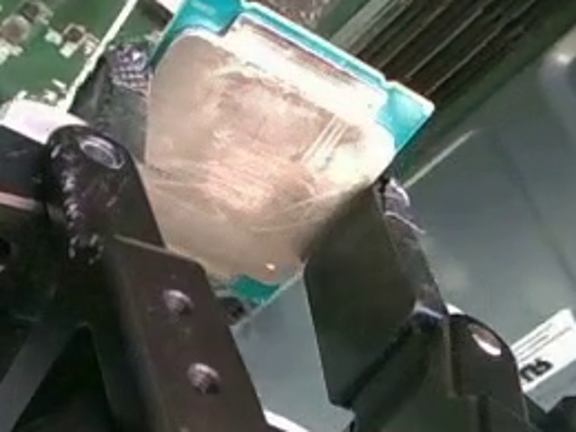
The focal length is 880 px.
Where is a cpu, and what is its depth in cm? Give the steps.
Position in the image: (247, 140)
Edges: (149, 90), (342, 203)
Apparent size = √((342 - 149)² + (203 - 90)²) = 224 px
Actual size ≈ 3.8 cm
Depth = focal length · actual size / apparent size = 880 · 3.8 / 224 = 14.9 cm
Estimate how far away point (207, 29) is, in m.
0.13
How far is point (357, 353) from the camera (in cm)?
13.0
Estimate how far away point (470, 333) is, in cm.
12.0
